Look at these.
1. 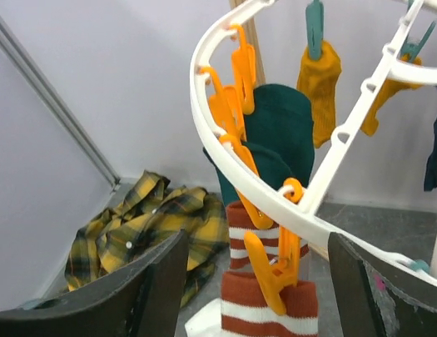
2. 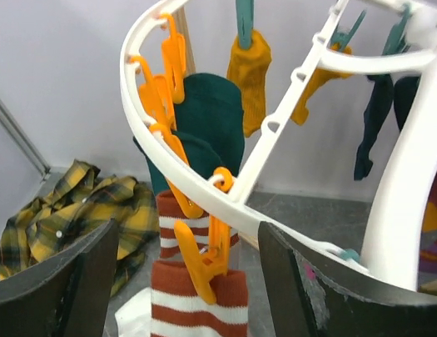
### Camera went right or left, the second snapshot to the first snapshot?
left

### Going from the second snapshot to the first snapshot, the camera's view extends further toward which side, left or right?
left

